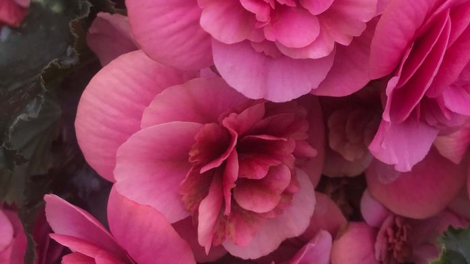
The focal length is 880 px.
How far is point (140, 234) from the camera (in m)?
0.22
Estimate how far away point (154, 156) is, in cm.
22.0
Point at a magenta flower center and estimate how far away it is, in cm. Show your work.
Location: (244, 170)
Edge pixels: (200, 242), (289, 105)
Size in the image = √((289 − 200)² + (242 − 105)²) = 163 px
Actual size ≈ 4.1 cm
Depth = focal length × actual size / size in the image = 880 × 4.1 / 163 = 22.1 cm
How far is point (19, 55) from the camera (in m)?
0.28
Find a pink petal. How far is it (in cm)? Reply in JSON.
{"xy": [409, 8], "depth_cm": 21.2}
